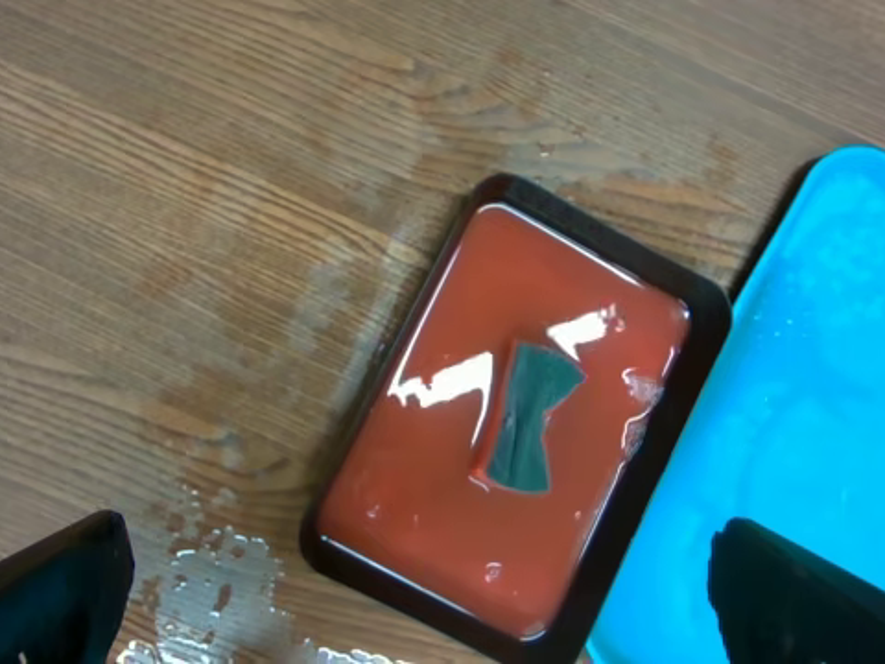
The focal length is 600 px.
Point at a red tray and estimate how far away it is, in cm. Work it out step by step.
Position in the image: (421, 482)
Edge pixels: (424, 623), (605, 227)
Apparent size = √((605 − 424)² + (623 − 227)²) = 435 px
True size ≈ 27.9 cm
Depth = focal length × true size / apparent size = 600 × 27.9 / 435 = 38.5 cm
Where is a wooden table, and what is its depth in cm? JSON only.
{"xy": [70, 240], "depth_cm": 38.7}
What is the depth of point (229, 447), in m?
0.385
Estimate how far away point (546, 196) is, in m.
0.394
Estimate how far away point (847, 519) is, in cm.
41.6
